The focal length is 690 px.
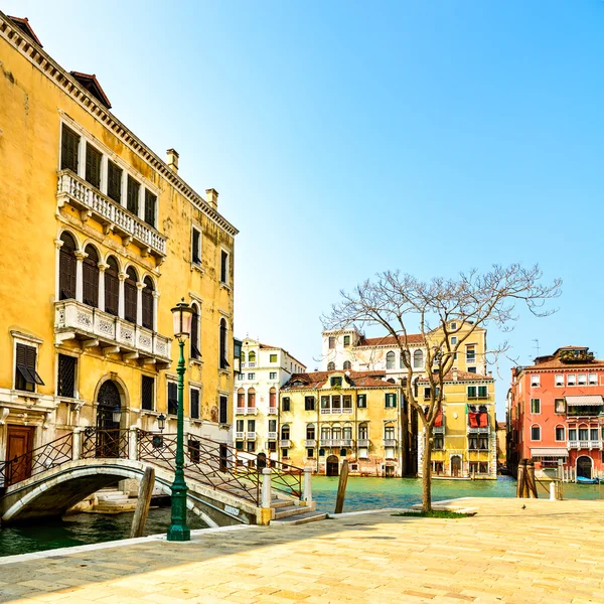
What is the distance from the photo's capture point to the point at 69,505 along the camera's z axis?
2048 cm

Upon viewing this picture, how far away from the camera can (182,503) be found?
40.0 ft

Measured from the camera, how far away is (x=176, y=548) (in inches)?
419

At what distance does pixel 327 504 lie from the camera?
31.2 m

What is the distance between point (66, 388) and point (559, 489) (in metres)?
19.9

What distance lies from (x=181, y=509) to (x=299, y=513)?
18.5ft

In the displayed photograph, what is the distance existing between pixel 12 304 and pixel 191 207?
12669 millimetres

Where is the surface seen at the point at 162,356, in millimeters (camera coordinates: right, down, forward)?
(-5125, 2017, 25234)

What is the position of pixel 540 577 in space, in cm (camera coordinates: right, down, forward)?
(313, 362, 904)

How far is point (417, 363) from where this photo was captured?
71.4 metres

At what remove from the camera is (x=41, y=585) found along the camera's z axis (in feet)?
25.0

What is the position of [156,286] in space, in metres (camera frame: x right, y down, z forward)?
(-5.52, -0.59, 26.06)

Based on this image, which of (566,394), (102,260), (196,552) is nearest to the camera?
(196,552)

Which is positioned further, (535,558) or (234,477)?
(234,477)

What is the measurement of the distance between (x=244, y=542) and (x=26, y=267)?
1105 centimetres

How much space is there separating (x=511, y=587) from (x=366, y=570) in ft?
6.11

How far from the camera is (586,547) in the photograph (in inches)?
492

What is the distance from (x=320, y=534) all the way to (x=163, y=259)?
51.3ft

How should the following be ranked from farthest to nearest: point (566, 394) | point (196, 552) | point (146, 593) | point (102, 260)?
point (566, 394)
point (102, 260)
point (196, 552)
point (146, 593)

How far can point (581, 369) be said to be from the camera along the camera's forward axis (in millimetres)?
60281

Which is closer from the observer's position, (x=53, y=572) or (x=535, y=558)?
(x=53, y=572)

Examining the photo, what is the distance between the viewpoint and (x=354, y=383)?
64.8 m
